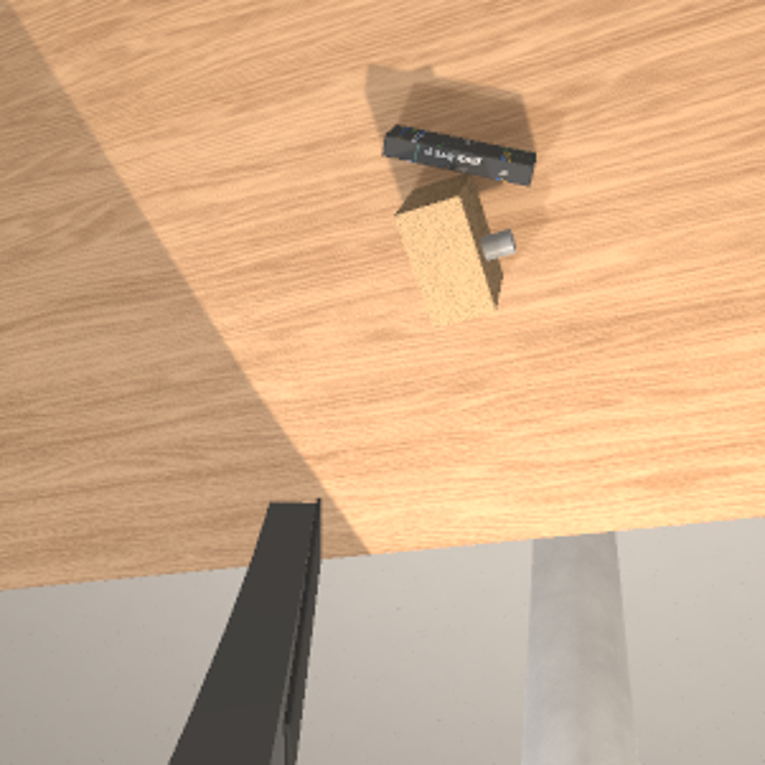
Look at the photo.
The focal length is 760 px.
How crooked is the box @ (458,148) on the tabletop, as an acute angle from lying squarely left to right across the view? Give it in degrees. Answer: 9
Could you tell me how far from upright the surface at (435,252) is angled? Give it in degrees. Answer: 90
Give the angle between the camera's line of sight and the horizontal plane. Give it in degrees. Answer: 60
